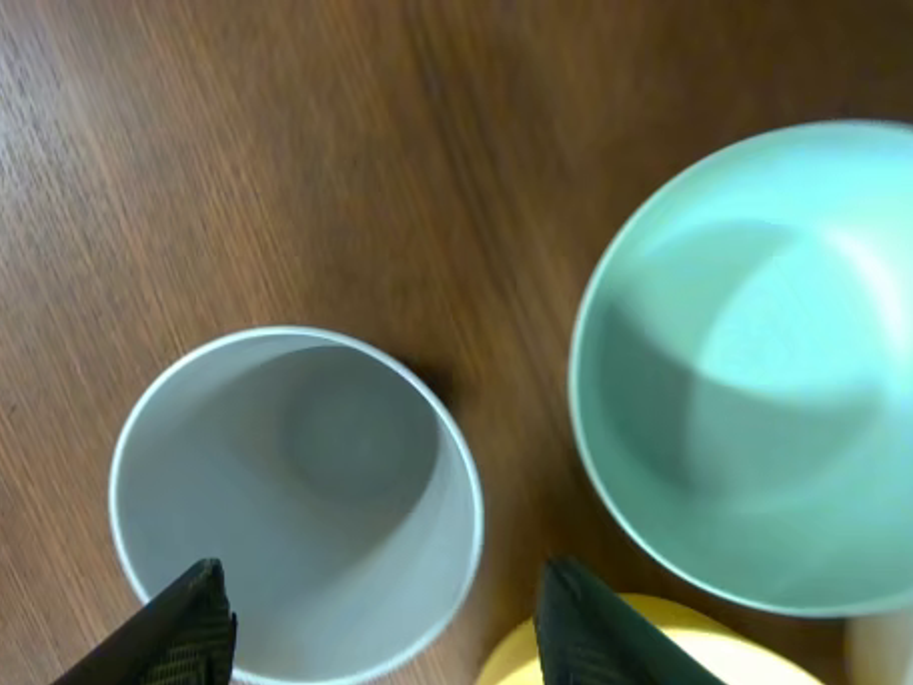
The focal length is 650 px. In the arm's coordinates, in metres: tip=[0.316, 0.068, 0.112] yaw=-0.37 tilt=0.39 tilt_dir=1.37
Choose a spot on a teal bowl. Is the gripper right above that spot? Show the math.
Teal bowl: pixel (799, 347)
Spot straight below the gripper: (413, 440)
Gap right in the image ≈ 0.121 m
Gap up in the image ≈ 0.032 m
Image right, in the arm's axes = (cos(yaw), sin(yaw)) = (cos(-0.37), sin(-0.37)) = (0.932, -0.362)
Image up, in the arm's axes = (-sin(yaw), cos(yaw)) = (0.362, 0.932)
Move = gap right × image right + gap up × image up = 0.121 × (0.932, -0.362) + 0.032 × (0.362, 0.932) = (0.124, -0.014) m
Target = tip + move = (0.316, 0.068) + (0.124, -0.014) = (0.440, 0.054) m
Distance to move = √(0.124² + (-0.014)²) = 0.125 m
Lined up (within 0.02 m)? 0.125 ≥ 0.02, so no
